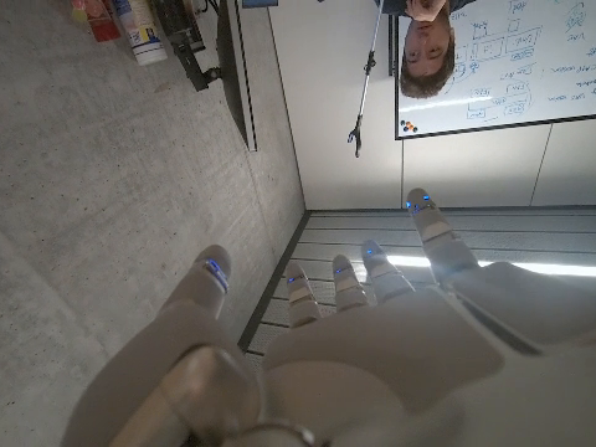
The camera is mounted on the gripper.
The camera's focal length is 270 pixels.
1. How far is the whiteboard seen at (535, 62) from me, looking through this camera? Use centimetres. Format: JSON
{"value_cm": 151.7}
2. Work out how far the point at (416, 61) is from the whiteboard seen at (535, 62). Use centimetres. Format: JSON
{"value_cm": 95.1}
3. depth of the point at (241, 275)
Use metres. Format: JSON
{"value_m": 1.673}
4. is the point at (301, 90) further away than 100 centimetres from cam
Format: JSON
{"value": true}
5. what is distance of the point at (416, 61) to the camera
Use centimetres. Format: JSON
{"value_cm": 105.3}
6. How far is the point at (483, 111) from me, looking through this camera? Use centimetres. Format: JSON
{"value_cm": 169.4}
